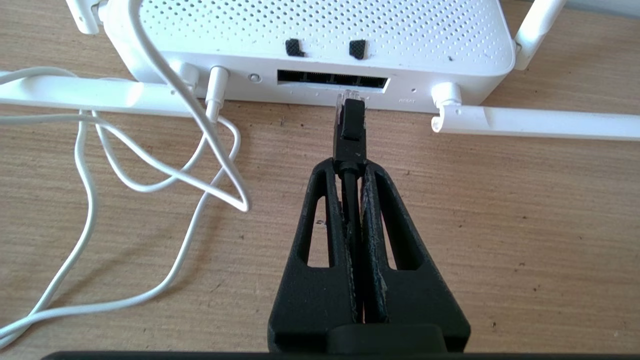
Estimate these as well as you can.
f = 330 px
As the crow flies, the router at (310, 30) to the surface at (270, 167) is 7 centimeters.
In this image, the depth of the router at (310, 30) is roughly 15 centimeters.
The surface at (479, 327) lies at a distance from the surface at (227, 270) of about 11 centimeters.
